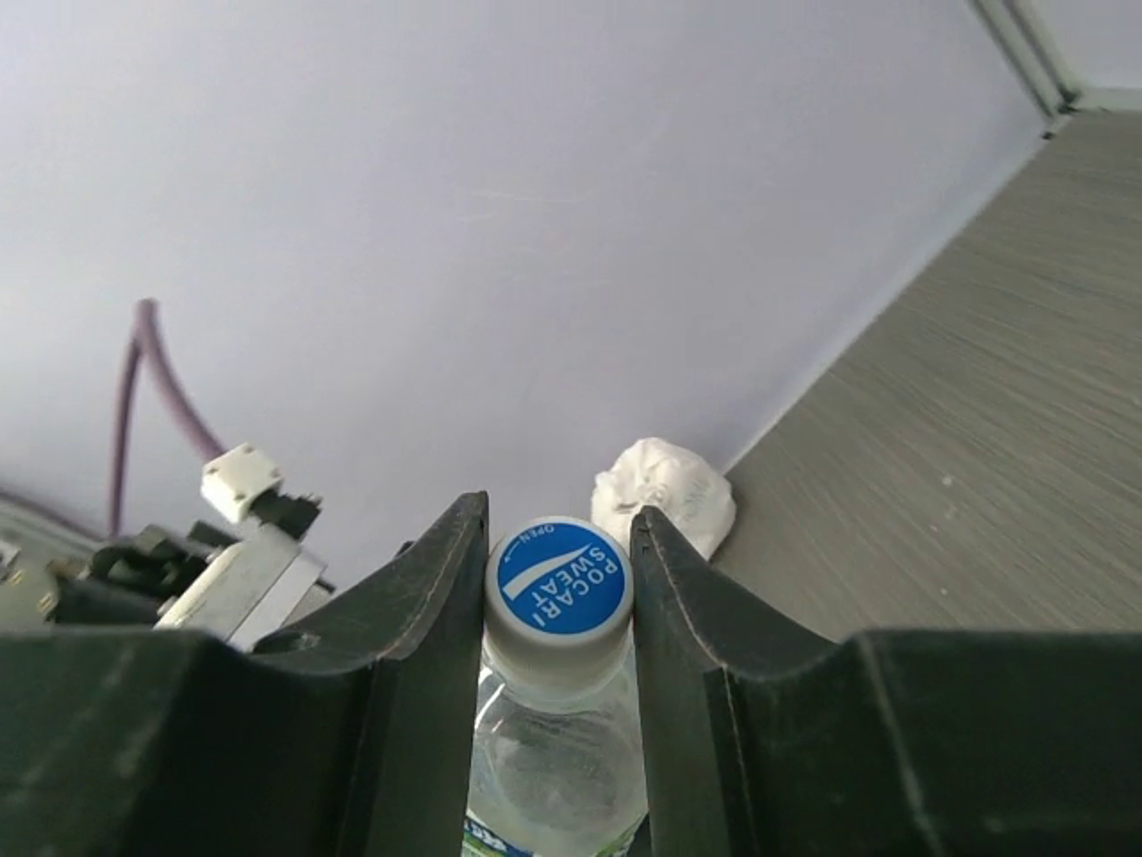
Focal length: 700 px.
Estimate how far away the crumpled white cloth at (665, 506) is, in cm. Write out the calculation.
Actual size ~ 14.2 cm
Edge pixels: (614, 462), (716, 550)
Size in pixels = sqrt((716 - 614)**2 + (550 - 462)**2) = 135 px
Depth = focal length * actual size / size in pixels = 700 * 14.2 / 135 = 73.6 cm
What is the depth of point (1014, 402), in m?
0.56
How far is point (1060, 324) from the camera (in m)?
0.56
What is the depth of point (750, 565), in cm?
69.0
